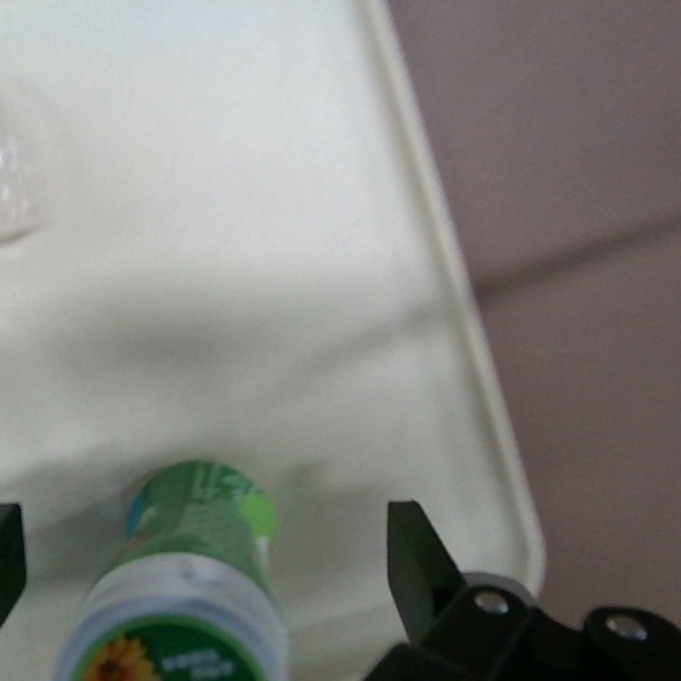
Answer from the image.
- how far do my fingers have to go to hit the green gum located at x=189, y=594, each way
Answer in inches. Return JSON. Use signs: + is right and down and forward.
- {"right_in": -0.1, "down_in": 0.1, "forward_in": -1.2}
